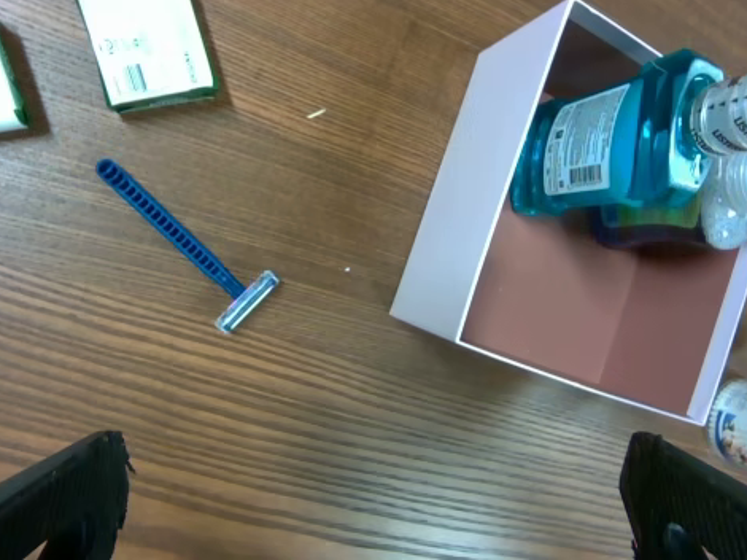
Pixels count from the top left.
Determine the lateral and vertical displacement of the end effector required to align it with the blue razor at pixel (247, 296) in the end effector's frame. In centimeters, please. left: 7.5 centimeters, then down: 7.1 centimeters
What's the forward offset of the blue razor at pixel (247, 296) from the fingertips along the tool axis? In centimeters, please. approximately 19.3 centimeters
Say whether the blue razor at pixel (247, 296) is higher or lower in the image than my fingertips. higher
